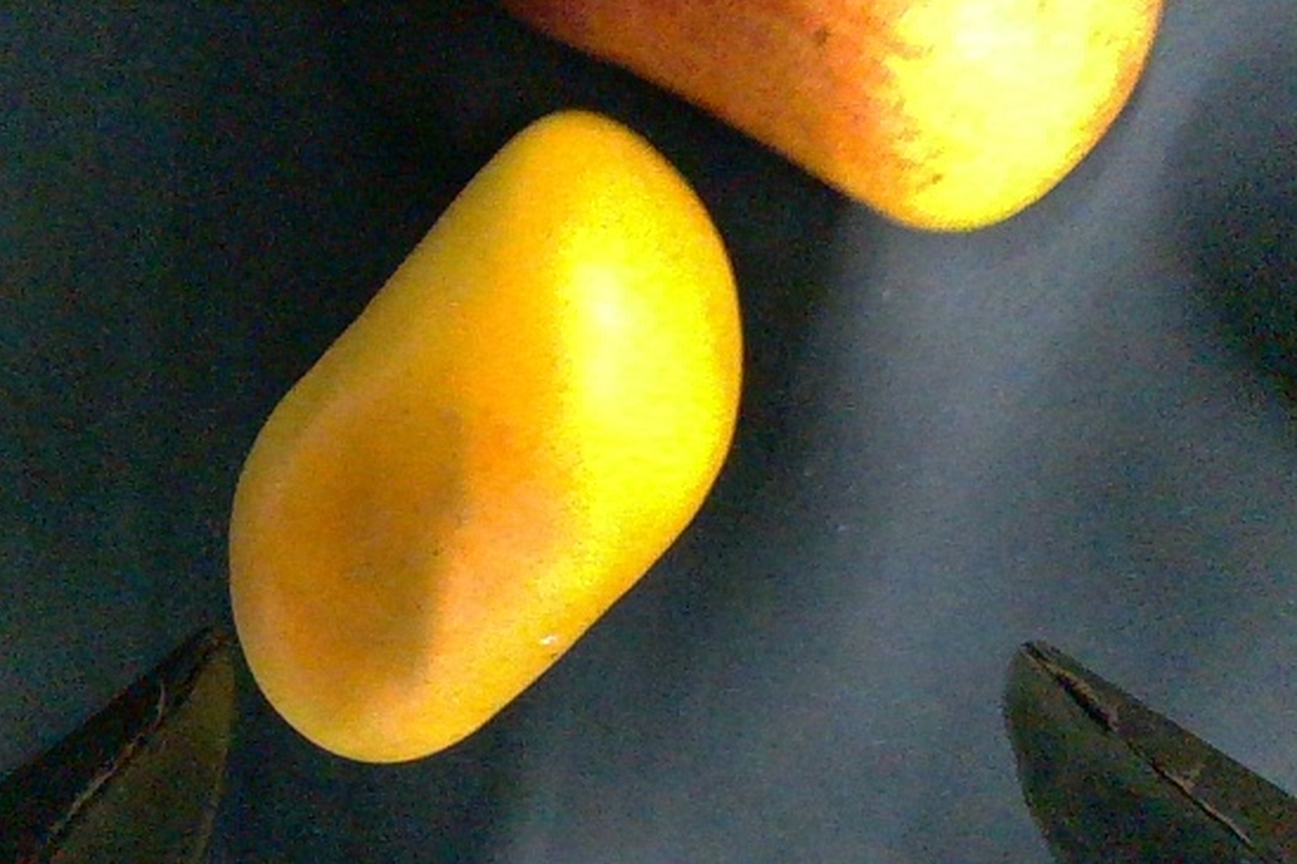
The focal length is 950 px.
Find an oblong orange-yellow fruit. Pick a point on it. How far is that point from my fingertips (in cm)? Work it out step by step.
Where the fingertips would meet: at (614, 670), depth: about 10.0 cm
Oblong orange-yellow fruit: at (488, 458), depth: about 13.0 cm
Ahead = object depth - fingertip depth = 13.0 - 10.0 = 3.0 cm
Right of the fingertips: about -1.5 cm
Down from the fingertips: about -2.3 cm
Straight-line distance = sqrt(ahead^2 + right^2 + down^2) = sqrt(3.0^2 + (-1.5)^2 + (-2.3)^2) = 4.1 cm
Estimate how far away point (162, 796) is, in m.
0.08
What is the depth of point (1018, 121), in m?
0.11
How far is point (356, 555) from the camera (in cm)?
14.2
